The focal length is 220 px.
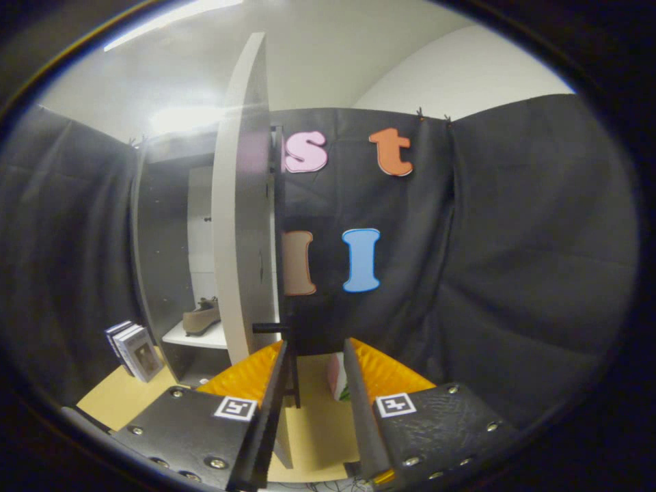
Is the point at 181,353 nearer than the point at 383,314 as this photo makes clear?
Yes

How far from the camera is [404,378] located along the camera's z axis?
0.290ft

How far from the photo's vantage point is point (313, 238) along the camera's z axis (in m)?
0.890

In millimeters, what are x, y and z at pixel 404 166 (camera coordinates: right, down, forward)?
(316, -375, 829)

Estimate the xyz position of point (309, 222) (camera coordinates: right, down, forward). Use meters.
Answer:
(-0.071, -0.107, 0.880)

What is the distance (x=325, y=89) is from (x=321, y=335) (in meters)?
2.124

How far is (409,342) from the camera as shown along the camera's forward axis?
970 millimetres

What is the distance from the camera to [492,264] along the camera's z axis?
618mm

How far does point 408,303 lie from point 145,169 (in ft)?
3.614

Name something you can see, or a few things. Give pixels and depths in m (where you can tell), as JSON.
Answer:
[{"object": "white cabinet door", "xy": [240, 205]}, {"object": "boxes", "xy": [132, 350]}, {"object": "worktop", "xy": [312, 417], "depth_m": 0.496}, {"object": "shelf", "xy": [206, 340], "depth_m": 0.475}]

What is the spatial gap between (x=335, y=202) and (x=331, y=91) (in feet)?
4.972

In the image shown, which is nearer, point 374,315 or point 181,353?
point 181,353

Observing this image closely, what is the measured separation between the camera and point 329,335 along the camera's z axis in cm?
95.0

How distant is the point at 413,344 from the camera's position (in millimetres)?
972

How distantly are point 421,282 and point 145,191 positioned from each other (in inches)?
41.60

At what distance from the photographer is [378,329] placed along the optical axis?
94.2cm

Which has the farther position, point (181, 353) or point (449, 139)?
point (449, 139)

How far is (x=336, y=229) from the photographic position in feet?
2.911
